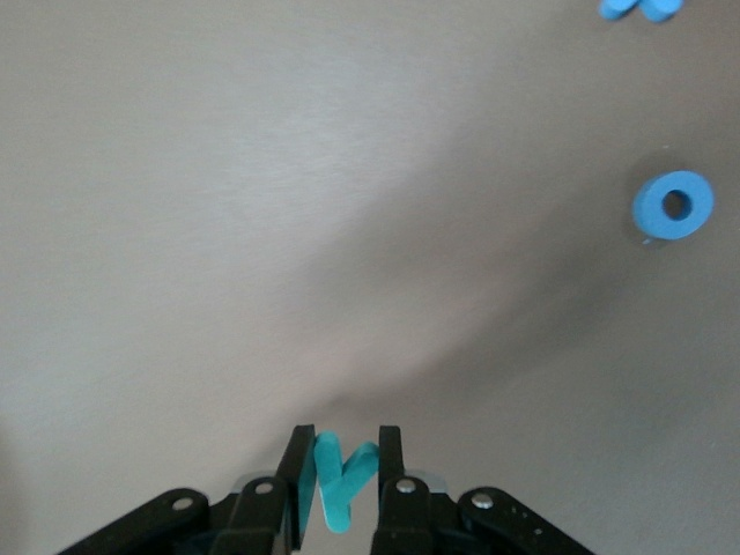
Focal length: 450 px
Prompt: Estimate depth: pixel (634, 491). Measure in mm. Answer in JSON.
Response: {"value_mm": 192}

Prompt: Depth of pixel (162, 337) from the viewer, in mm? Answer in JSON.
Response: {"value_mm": 195}

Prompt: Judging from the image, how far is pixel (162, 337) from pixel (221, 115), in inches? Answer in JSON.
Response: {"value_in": 3.8}

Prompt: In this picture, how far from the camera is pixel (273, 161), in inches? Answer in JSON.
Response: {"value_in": 7.0}

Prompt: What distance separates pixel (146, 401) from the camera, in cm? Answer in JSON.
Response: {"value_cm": 20.2}

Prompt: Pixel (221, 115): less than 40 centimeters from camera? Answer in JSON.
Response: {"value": true}

